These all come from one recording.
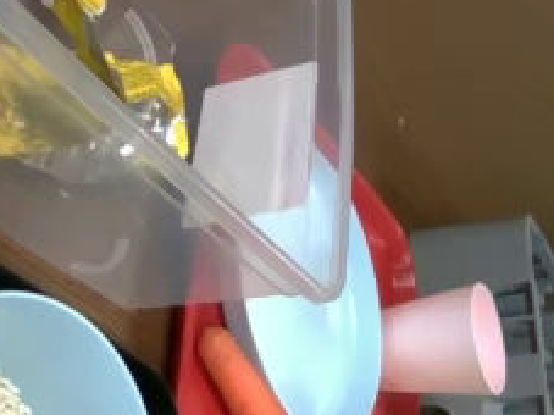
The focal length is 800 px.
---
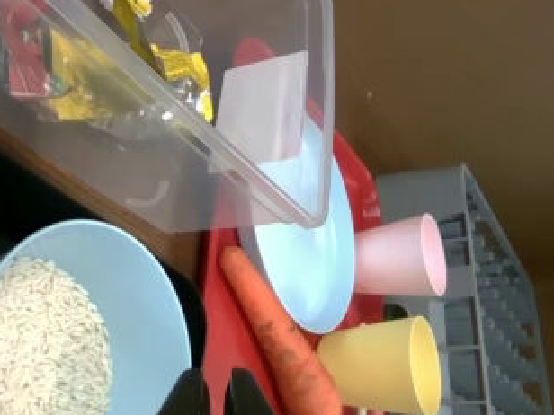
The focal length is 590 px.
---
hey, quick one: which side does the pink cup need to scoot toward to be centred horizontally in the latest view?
left
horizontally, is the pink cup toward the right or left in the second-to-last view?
right
